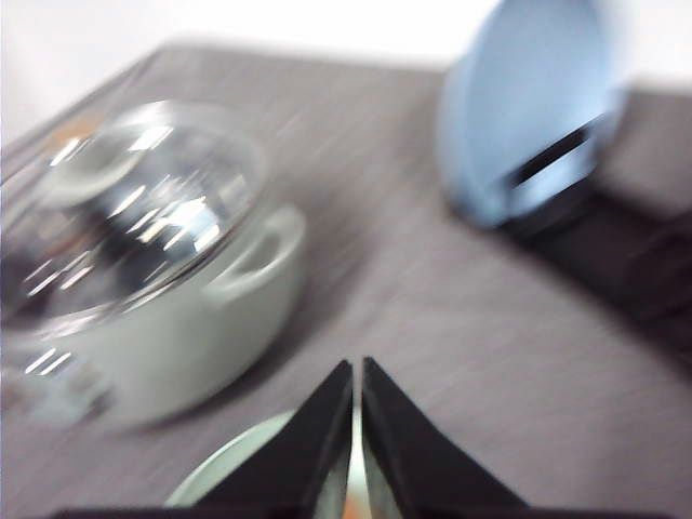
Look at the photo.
Of the spot at (253,303) and the spot at (428,92), nearest the camera position is the spot at (253,303).
Of the spot at (556,498) and the spot at (140,478), nearest the camera position is the spot at (556,498).
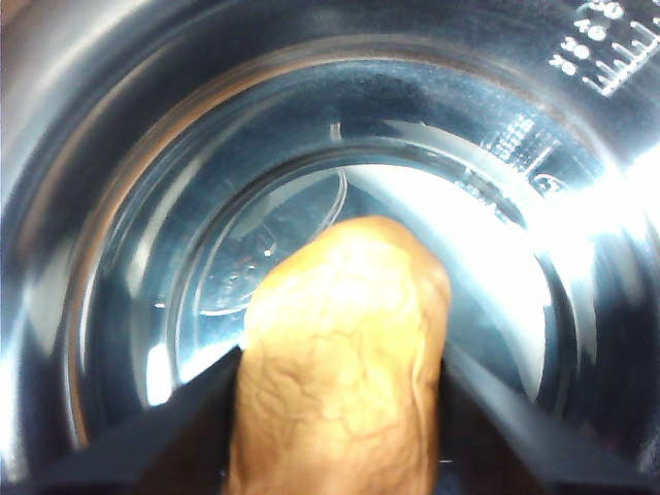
Of the spot at (413,371) and the spot at (54,392), nearest the camera position is the spot at (413,371).
Of the spot at (352,85) and the spot at (250,422), nearest the camera position is the spot at (250,422).
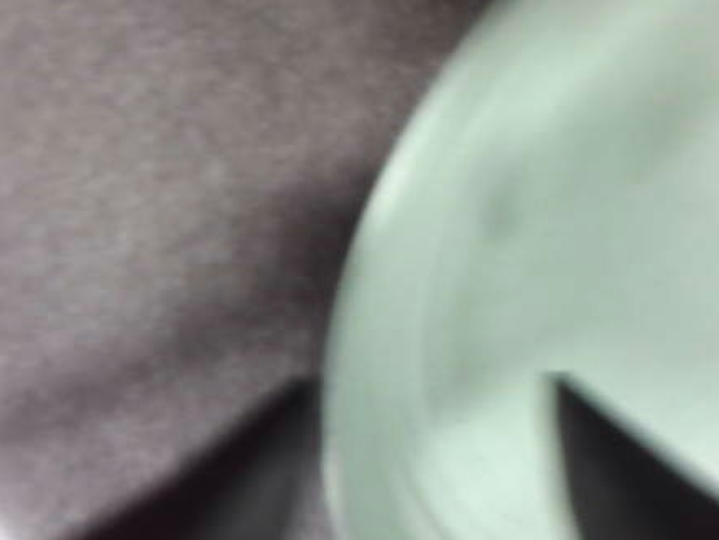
Of the spot at (634,333) and the spot at (512,176), nearest the camera position is the spot at (512,176).
Of the spot at (443,522) and the spot at (78,303), nearest the camera position is the spot at (78,303).
